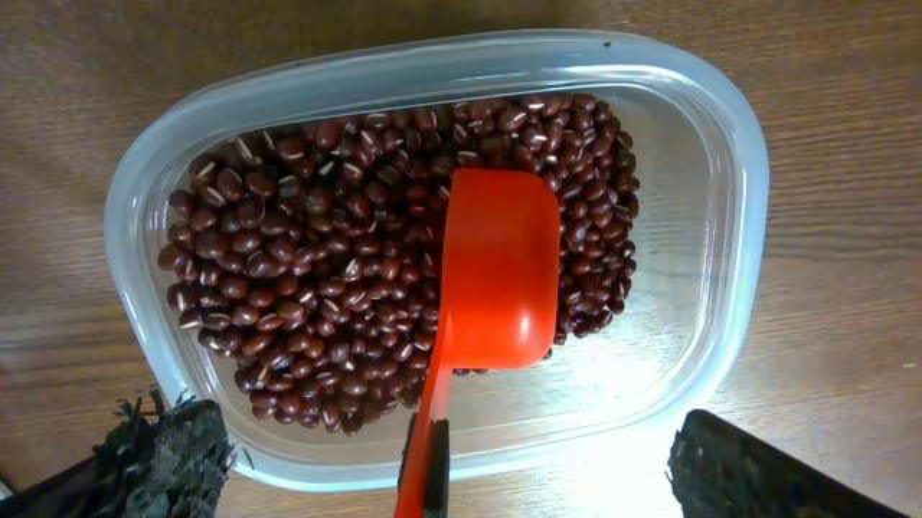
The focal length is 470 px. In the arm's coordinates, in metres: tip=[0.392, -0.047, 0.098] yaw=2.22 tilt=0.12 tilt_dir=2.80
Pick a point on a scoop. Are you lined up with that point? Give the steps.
Scoop: pixel (500, 252)
Going straight down, the gripper lands at: (441, 319)
Gap right in the picture ≈ 0.014 m
Gap up in the picture ≈ 0.025 m
Picture right, in the arm's axes = (cos(yaw), sin(yaw)) = (cos(2.22), sin(2.22)) = (-0.605, 0.797)
Picture up, in the arm's axes = (-sin(yaw), cos(yaw)) = (-0.797, -0.605)
Move = gap right × picture right + gap up × picture up = 0.014 × (-0.605, 0.797) + 0.025 × (-0.797, -0.605) = (-0.028, -0.004) m
Target = tip + move = (0.392, -0.047) + (-0.028, -0.004) = (0.364, -0.051) m
Length of the move = √((-0.028)² + (-0.004)²) = 0.028 m
Lined up (within 0.02 m)? 0.028 ≥ 0.02, so no
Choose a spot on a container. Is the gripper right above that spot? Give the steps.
Container: pixel (607, 396)
Going straight down, the gripper lands at: (441, 319)
Gap right in the picture ≈ 0.085 m
Gap up in the picture ≈ -0.080 m
Picture right, in the arm's axes = (cos(yaw), sin(yaw)) = (cos(2.22), sin(2.22)) = (-0.605, 0.797)
Picture up, in the arm's axes = (-sin(yaw), cos(yaw)) = (-0.797, -0.605)
Move = gap right × picture right + gap up × picture up = 0.085 × (-0.605, 0.797) + (-0.080) × (-0.797, -0.605) = (0.012, 0.116) m
Target = tip + move = (0.392, -0.047) + (0.012, 0.116) = (0.404, 0.069) m
Length of the move = √(0.012² + 0.116²) = 0.117 m
Lined up (within 0.02 m)? 0.117 ≥ 0.02, so no
